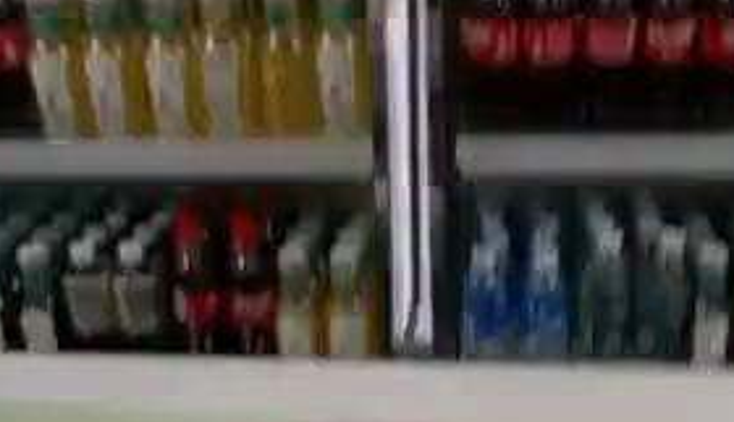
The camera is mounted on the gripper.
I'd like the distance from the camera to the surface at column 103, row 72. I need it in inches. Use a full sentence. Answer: The camera is separated from the surface at column 103, row 72 by 45.1in.
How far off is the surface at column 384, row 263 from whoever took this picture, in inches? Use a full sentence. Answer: In camera coordinates, the surface at column 384, row 263 has a depth of 42.2in.
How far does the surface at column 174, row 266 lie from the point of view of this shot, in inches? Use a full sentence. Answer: The depth of the surface at column 174, row 266 is 48.0in.
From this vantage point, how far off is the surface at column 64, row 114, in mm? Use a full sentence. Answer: The distance from the camera to the surface at column 64, row 114 is 1167mm.
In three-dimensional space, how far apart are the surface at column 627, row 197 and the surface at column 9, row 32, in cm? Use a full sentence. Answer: Measured point to point, the surface at column 627, row 197 and the surface at column 9, row 32 are 86.3cm apart.
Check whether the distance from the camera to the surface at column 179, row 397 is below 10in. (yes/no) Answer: no
